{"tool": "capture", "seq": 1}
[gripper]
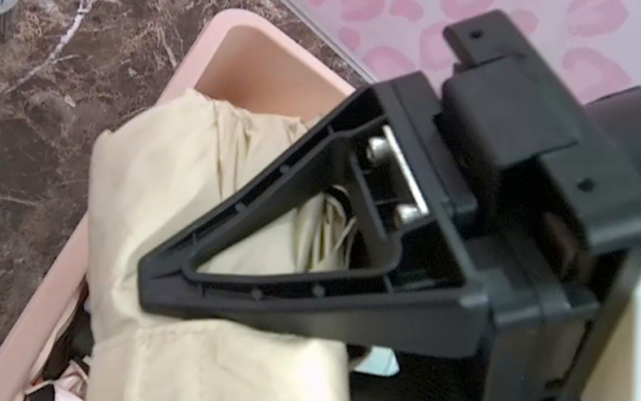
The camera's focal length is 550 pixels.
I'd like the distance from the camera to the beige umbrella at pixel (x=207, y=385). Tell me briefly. About 4.7 inches.
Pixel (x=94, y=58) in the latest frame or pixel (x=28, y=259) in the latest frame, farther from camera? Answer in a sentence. Pixel (x=94, y=58) in the latest frame is more distant.
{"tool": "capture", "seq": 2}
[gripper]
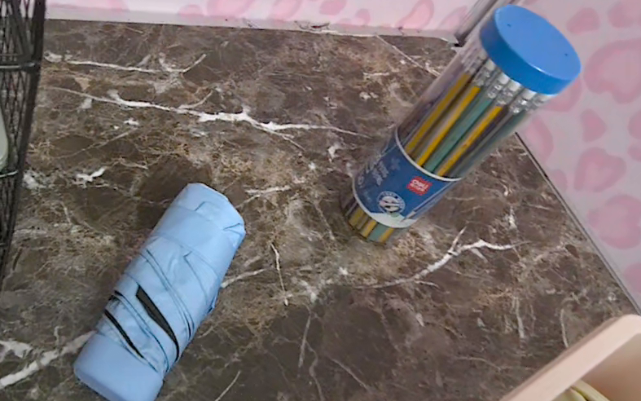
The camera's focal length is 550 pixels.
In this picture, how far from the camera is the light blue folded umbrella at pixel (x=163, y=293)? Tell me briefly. Approximately 13.8 inches.
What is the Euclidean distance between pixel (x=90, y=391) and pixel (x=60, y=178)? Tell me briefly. About 6.2 inches apart.
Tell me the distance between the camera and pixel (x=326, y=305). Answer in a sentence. It's about 18.2 inches away.
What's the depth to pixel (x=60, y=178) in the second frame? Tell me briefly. Around 15.6 inches.
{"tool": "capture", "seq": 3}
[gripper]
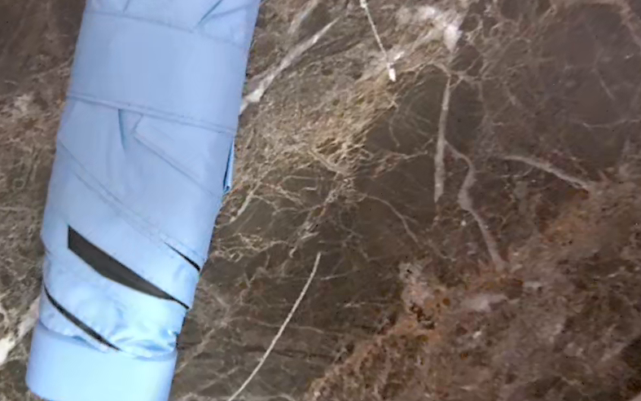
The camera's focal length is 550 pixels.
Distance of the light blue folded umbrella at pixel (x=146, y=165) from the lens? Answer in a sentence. The depth is 6.8 inches.
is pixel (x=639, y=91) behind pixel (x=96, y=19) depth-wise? Yes.
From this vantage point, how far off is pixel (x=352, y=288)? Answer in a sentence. It's about 8.8 inches away.
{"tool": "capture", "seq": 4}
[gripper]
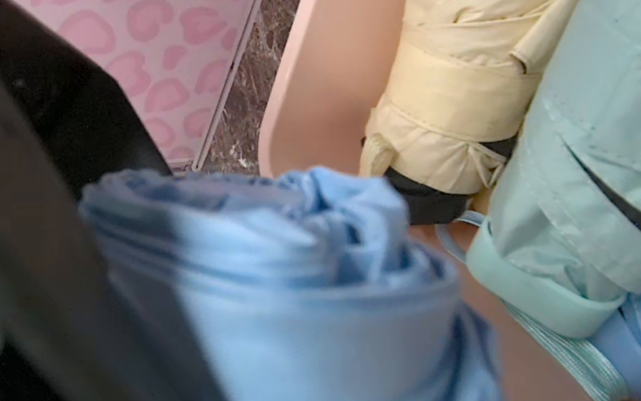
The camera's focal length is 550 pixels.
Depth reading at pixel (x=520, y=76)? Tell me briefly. Roughly 9.3 inches from the viewpoint.
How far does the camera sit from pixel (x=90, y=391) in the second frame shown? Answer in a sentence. It's roughly 12.9 inches from the lens.
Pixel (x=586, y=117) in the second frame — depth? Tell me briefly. Approximately 31.2 inches.
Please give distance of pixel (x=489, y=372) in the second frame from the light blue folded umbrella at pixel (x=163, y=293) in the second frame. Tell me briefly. About 12.1 inches.
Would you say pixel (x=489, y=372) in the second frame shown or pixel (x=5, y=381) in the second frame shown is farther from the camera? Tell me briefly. Pixel (x=489, y=372) in the second frame shown, I'd say.
